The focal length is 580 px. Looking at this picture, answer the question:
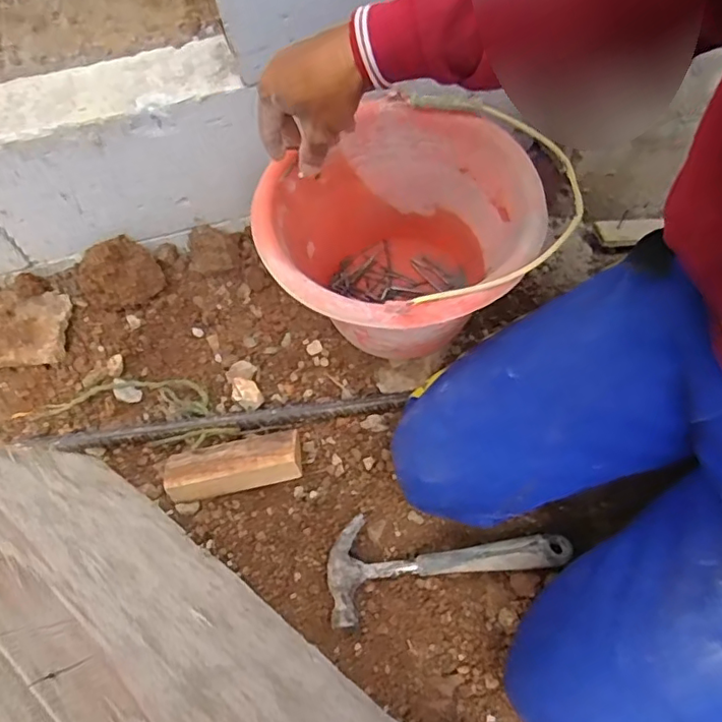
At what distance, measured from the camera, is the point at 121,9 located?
1304 millimetres

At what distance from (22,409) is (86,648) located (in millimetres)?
473

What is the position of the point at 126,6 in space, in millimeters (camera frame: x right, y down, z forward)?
(-526, -796, 1309)

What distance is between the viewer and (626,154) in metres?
0.779

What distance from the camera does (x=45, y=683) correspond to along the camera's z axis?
31.5 cm

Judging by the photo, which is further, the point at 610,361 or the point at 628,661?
the point at 610,361

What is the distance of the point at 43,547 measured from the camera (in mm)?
436

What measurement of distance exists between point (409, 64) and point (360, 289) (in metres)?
0.359

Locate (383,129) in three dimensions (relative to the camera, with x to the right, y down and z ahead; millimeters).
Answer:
(26, -266, 670)

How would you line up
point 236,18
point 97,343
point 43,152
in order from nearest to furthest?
point 236,18
point 43,152
point 97,343

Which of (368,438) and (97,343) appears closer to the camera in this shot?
(368,438)

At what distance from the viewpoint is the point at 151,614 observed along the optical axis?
44.8 centimetres

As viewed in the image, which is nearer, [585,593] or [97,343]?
[585,593]

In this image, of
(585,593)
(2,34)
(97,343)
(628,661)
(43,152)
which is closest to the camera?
(628,661)

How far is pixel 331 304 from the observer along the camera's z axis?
0.546 meters

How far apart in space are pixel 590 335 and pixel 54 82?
0.632m

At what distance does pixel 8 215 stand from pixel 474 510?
2.133 ft

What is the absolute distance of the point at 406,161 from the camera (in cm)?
70.6

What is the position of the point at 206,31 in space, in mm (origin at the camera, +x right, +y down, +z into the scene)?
(-351, -753, 1330)

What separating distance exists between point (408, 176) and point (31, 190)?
444 millimetres

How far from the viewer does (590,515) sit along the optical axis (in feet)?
2.209

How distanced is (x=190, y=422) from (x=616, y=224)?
2.141 feet

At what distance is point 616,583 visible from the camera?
0.482 meters
